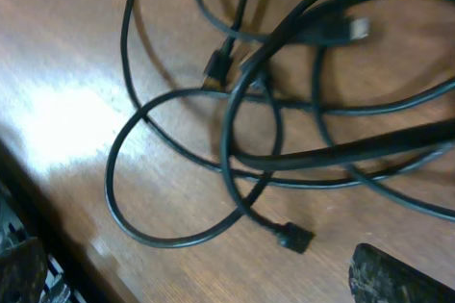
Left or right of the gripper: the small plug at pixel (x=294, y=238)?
Right.
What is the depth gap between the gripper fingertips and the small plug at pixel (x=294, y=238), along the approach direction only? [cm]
7.2 cm.
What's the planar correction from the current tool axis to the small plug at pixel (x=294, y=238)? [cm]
5.5 cm right / 5.6 cm down.
